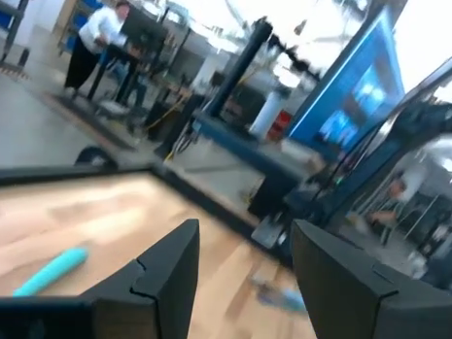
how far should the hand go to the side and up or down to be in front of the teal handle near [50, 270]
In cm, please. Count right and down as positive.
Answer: (-17.4, 13.3)
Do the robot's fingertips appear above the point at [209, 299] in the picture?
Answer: yes
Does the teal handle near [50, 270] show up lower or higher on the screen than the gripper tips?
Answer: lower
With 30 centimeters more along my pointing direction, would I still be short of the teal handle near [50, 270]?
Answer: no
